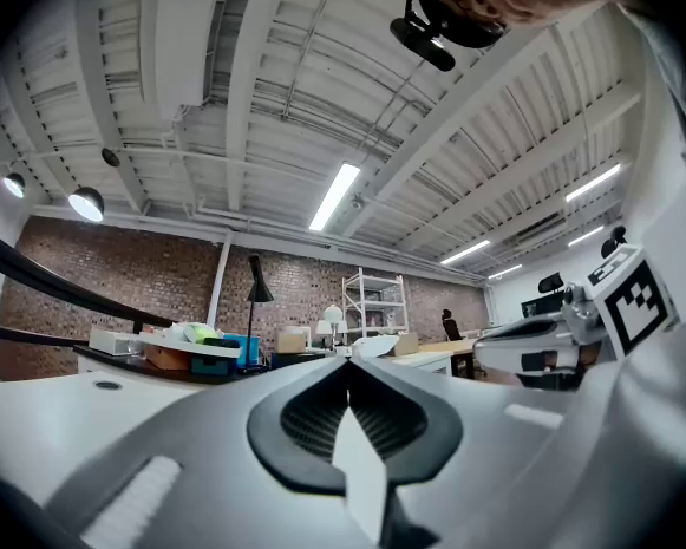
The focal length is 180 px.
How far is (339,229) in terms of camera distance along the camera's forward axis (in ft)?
10.48

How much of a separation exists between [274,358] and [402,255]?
141.29 inches

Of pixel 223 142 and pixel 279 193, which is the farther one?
pixel 279 193

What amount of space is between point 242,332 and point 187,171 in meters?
2.35

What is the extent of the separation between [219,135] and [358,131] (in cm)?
162.4

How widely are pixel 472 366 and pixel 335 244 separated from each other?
275.1 centimetres

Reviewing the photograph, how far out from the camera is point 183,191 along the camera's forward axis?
1.92 m

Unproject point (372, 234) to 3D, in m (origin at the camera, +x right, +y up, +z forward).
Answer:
(0.610, 0.829, 3.601)

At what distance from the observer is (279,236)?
3.06 meters

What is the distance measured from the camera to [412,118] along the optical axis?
151.1 cm

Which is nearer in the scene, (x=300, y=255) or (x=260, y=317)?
(x=260, y=317)

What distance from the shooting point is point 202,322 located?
84.12 inches

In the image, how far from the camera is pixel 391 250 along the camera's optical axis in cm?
357.4

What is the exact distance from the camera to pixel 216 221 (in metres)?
2.38

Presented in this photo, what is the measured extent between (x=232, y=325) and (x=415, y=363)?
2.52 metres

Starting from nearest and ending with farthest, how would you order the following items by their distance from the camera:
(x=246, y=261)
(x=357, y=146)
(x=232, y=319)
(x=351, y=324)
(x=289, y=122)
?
(x=289, y=122)
(x=357, y=146)
(x=232, y=319)
(x=246, y=261)
(x=351, y=324)

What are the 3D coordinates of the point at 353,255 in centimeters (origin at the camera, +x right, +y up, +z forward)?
(22.2, 39.3, 367.5)

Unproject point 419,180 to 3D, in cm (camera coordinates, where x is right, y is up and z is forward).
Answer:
(112.8, 138.3, 231.8)

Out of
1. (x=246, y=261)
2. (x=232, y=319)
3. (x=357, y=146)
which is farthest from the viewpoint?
(x=246, y=261)

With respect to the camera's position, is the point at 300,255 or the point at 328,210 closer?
the point at 328,210

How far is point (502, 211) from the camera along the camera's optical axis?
2.80 m

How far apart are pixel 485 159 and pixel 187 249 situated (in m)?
4.66

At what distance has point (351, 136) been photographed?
5.708ft
